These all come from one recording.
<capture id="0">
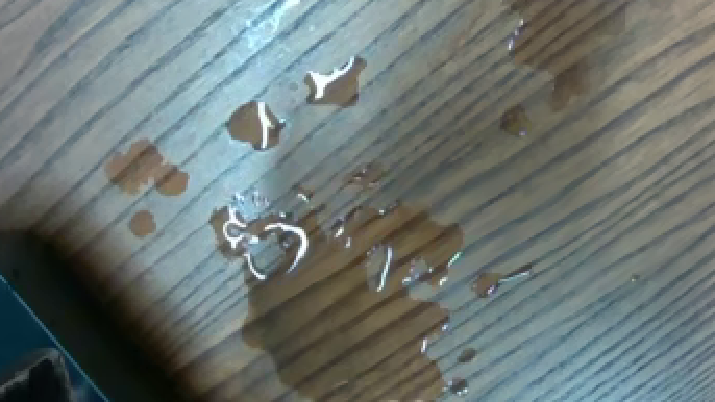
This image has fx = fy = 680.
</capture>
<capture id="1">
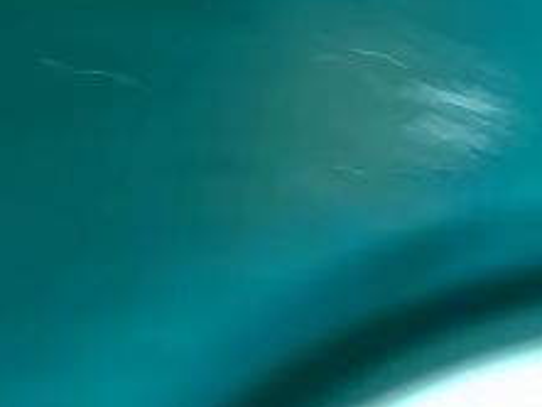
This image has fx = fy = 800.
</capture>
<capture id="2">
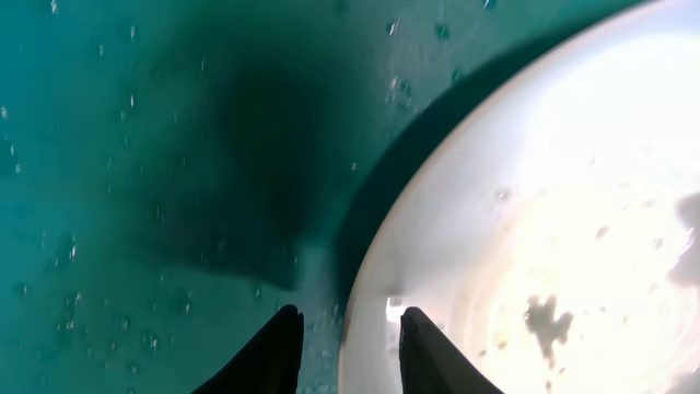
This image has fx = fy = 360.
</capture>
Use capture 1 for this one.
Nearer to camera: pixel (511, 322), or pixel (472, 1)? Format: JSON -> {"result": "pixel (472, 1)"}
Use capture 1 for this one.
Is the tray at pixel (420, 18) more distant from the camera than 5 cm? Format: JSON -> {"result": true}
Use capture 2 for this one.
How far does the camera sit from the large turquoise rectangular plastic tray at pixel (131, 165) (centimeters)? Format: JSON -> {"result_cm": 9.4}
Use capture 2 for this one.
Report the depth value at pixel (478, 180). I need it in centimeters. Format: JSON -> {"result_cm": 9.6}
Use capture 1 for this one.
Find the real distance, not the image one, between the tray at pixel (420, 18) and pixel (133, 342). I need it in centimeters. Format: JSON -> {"result_cm": 8.5}
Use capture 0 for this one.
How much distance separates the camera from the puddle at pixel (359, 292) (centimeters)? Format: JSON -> {"result_cm": 23.7}
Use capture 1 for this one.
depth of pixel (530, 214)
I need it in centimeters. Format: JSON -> {"result_cm": 13.7}
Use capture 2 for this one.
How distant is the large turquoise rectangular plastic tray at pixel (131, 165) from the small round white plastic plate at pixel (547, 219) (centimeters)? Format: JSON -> {"result_cm": 11.5}
